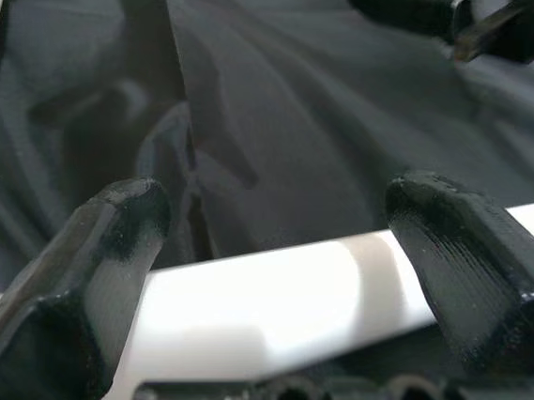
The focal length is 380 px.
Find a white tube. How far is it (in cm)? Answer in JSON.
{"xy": [261, 315], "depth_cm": 10.0}
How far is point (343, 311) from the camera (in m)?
0.105
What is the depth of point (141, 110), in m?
0.237
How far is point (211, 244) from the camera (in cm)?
17.6
